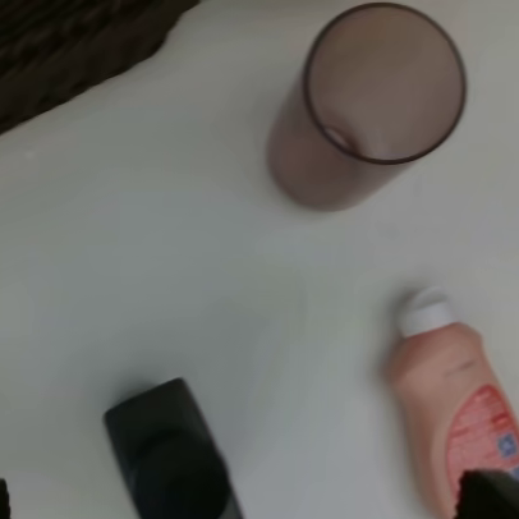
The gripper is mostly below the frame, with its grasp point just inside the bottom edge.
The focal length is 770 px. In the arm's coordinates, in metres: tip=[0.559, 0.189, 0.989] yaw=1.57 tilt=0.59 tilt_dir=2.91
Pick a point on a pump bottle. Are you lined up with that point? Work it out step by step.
Pump bottle: pixel (174, 480)
Where the gripper would land: (162, 474)
Gap right in the picture ≈ 0.003 m
Gap up in the picture ≈ -0.001 m
Picture right, in the arm's axes = (cos(yaw), sin(yaw)) = (cos(1.57), sin(1.57)) = (0.001, 1.000)
Picture up, in the arm's axes = (-sin(yaw), cos(yaw)) = (-1.000, 0.001)
Move = gap right × picture right + gap up × picture up = 0.003 × (0.001, 1.000) + (-0.001) × (-1.000, 0.001) = (0.001, 0.003) m
Target = tip + move = (0.559, 0.189) + (0.001, 0.003) = (0.560, 0.192) m
Length of the move = √(0.001² + 0.003²) = 0.003 m
Lined up (within 0.02 m)? 0.003 < 0.02, so yes
